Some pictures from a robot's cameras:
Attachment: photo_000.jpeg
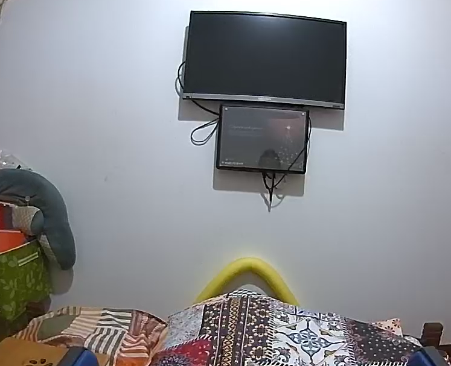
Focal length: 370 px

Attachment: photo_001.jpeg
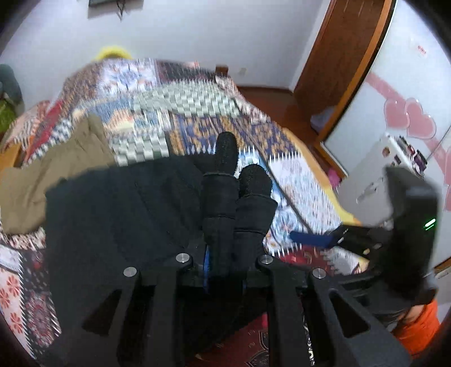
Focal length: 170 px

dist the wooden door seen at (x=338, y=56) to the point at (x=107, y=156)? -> 214 cm
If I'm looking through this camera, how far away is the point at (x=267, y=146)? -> 35 cm
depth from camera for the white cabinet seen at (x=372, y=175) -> 70 cm
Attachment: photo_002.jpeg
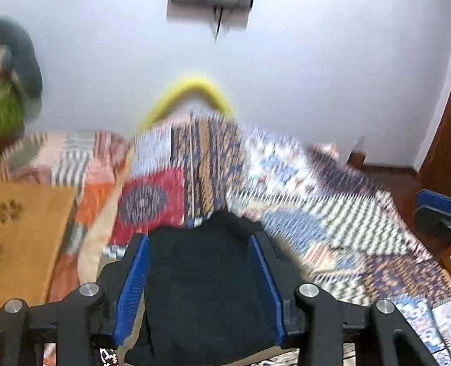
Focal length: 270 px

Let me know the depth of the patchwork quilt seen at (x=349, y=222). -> 56 cm
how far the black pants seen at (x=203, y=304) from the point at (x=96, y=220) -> 40 cm
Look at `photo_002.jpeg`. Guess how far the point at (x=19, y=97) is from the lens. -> 109 cm
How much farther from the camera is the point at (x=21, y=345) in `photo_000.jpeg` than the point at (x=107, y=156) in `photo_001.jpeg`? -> 63 cm
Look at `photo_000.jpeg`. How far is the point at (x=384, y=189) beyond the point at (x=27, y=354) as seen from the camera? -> 87 cm
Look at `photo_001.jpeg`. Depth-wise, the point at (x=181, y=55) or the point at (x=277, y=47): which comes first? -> The point at (x=181, y=55)
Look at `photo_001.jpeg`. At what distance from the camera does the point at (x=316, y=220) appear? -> 26 cm
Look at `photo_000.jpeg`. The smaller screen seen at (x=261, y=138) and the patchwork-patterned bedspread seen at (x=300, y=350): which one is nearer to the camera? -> The patchwork-patterned bedspread
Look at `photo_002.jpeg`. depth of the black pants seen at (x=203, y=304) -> 31 cm
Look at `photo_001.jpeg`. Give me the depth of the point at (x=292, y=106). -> 183 cm
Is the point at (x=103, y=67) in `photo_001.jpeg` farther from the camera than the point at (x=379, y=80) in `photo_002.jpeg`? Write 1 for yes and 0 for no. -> 0
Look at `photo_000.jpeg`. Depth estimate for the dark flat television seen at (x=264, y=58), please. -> 162 cm
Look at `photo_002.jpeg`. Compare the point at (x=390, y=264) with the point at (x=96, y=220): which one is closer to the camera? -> The point at (x=390, y=264)
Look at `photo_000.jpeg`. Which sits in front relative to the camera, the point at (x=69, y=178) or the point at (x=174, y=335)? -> The point at (x=174, y=335)
